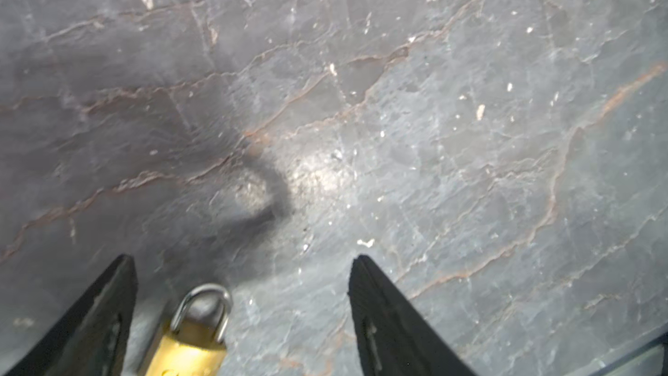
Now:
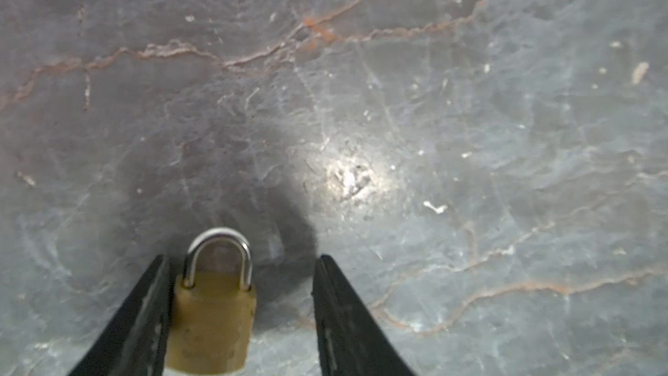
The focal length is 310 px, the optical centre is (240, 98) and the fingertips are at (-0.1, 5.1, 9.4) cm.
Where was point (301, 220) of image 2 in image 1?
[269, 283]
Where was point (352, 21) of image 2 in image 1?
[281, 124]
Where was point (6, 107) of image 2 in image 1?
out of view
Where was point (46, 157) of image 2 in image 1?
[42, 297]
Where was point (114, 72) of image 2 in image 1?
[94, 210]
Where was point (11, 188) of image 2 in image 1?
[10, 334]
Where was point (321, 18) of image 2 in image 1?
[257, 128]
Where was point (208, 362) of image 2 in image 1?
out of view
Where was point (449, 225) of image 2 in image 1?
[378, 253]
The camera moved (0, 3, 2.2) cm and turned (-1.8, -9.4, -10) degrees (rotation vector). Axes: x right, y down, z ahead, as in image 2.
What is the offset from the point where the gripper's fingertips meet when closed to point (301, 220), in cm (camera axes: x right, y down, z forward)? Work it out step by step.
Same point in image 1: (269, 283)
Lens distortion: small, but non-square pixels can throw off triangulation
Estimated depth ≈ 9.8 cm
Right of the camera ≈ 1.9 cm
Down from the camera ≈ 3.6 cm
Offset = (right, down, depth) − fingertips = (1.9, 3.6, 9.8) − (-0.1, 5.1, 9.4) = (2.0, -1.5, 0.4) cm
Is that point where the fingertips would close? maybe
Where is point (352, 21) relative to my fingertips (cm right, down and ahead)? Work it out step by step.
Same point in image 1: (281, 124)
Lens distortion: small
With the camera's turn undone = (281, 124) rotated by (1.8, 9.4, 10) degrees = (329, 126)
Disparity in y = 126 − 21 = 105 px
Pixels from centre = 126 − 98 = 28 px
Depth = (focal length × move down − pixels from centre × move ahead) / disparity = (310 × 3 − 28 × 2.2) / 105 = (930 − 61.6) / 105 = 868.4 / 105 = 8.3 cm
Right of the camera ≈ 3.0 cm
Down from the camera ≈ -1.9 cm
Offset = (right, down, depth) − fingertips = (3.0, -1.9, 8.3) − (-0.1, 5.1, 9.4) = (3.1, -7.0, -1.1) cm
Is that point where the fingertips would close? no
